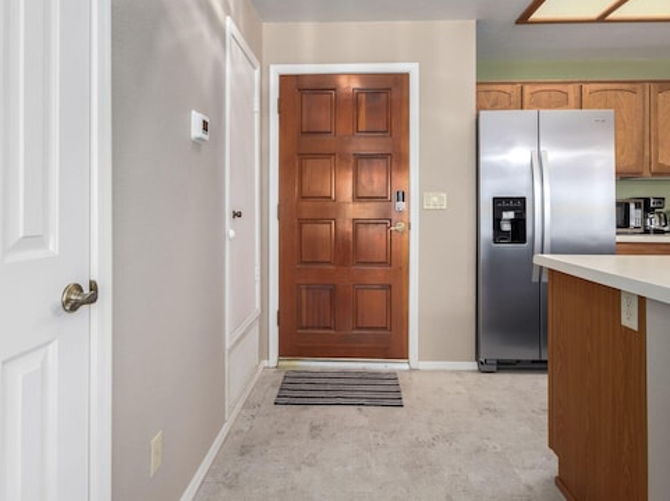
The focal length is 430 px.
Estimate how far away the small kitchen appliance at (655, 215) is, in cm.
377.5
